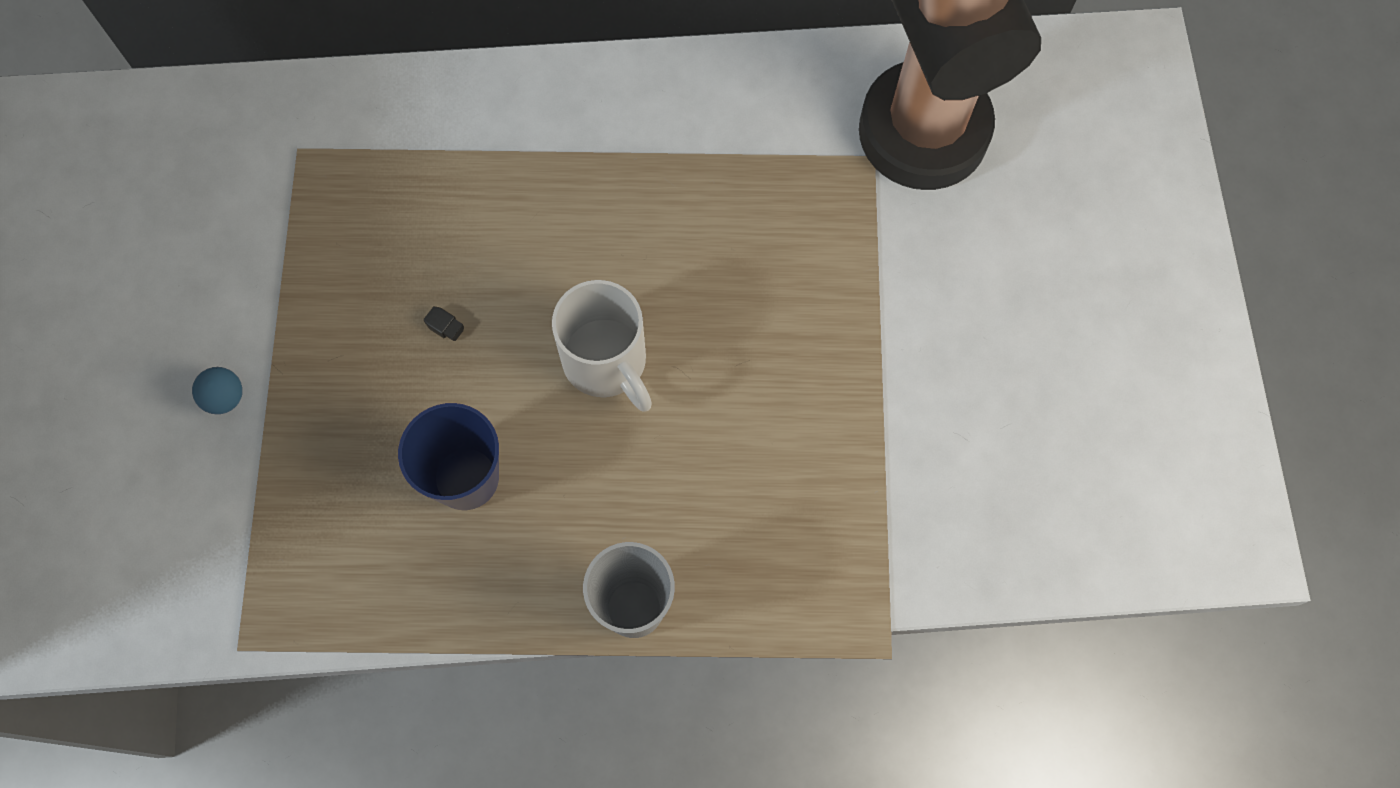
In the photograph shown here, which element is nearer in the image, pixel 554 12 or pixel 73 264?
pixel 73 264

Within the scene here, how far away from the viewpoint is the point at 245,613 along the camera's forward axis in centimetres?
106.0

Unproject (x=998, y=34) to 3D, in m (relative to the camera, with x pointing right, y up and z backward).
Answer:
(0.219, 0.264, -0.970)

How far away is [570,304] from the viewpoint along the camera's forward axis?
1.08m

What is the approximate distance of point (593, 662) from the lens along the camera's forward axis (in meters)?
1.65

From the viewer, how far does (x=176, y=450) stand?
1.10 m

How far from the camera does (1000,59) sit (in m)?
1.01

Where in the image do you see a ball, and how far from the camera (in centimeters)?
(217,390), 108.2 centimeters

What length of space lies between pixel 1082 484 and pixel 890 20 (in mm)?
721

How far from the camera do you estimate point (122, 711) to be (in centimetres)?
146.7

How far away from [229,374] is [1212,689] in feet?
4.02

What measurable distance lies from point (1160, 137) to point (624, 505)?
0.59 meters

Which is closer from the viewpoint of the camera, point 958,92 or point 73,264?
point 958,92

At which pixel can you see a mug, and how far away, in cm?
[600, 335], 113.3 cm

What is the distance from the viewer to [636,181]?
3.884 ft

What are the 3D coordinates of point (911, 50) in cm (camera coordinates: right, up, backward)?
(17.0, 27.7, -106.3)

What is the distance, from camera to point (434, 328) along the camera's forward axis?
1124 mm

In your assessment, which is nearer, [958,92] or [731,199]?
[958,92]

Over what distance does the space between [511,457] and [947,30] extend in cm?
48.5
